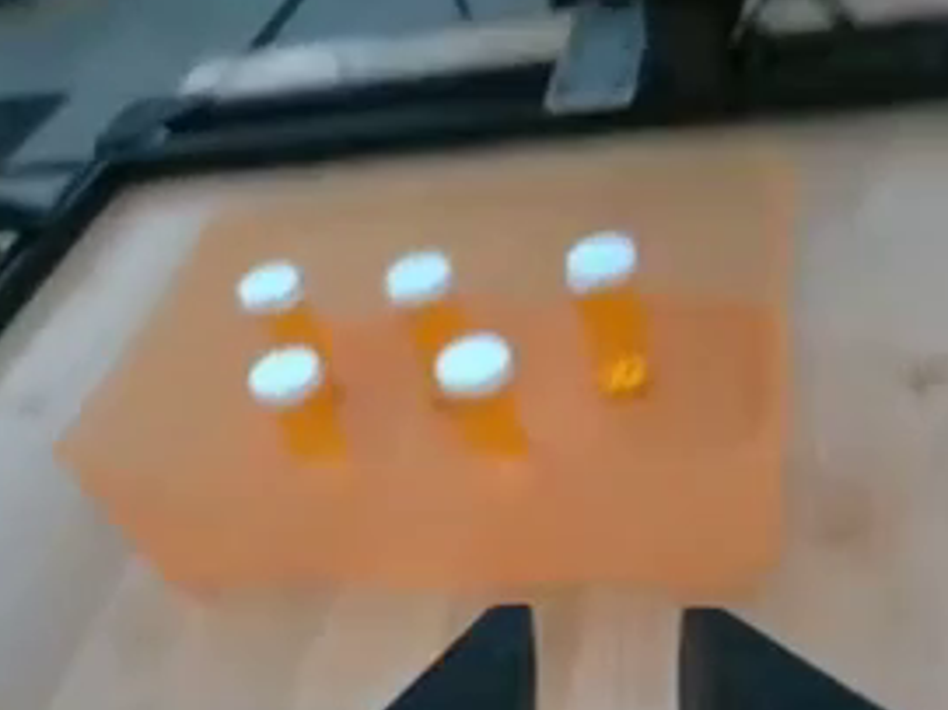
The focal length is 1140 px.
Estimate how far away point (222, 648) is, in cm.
40.7
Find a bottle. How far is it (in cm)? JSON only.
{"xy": [606, 260], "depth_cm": 42.6}
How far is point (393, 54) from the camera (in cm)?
76.4
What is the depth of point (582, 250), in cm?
43.3
